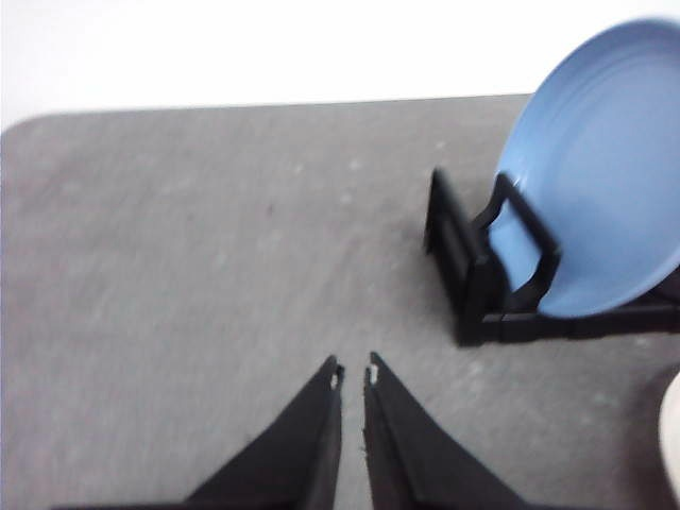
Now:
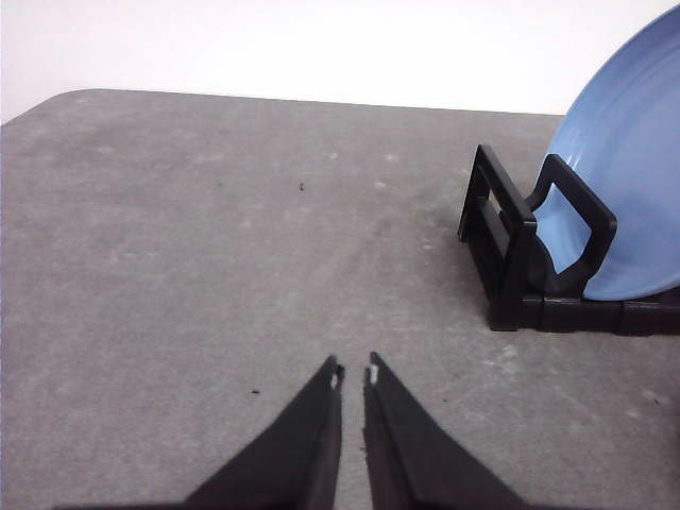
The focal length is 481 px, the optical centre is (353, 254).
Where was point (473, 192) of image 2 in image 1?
[433, 210]
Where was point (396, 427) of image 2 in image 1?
on the gripper
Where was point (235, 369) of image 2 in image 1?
[226, 419]
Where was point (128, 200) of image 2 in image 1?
[101, 245]
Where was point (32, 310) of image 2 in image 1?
[28, 380]
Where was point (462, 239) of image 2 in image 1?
[428, 253]
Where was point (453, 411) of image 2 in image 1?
hidden
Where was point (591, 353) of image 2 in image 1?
[548, 361]
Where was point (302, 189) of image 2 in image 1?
[271, 212]
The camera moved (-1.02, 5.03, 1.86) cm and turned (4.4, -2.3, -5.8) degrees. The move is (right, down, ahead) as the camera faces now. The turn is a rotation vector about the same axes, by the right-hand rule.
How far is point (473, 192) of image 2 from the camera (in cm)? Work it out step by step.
Same point in image 1: (433, 210)
Lens distortion: small
Without the rotation = (433, 210) rotated by (-4.4, 2.3, 5.8) degrees = (455, 256)
Disparity in y = 256 - 192 = 64 px
Pixels from centre = 256 - 254 = 2 px
Depth = (focal length * move down - pixels from centre * move ahead) / disparity = (481 * 5.03 - 2 * 1.86) / 64 = (2419.43 - 3.72) / 64 = 2415.71 / 64 = 37.7 cm
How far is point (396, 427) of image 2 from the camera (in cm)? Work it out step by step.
Same point in image 1: it moves with the camera, so can't triangulate
Depth: about 8.8 cm
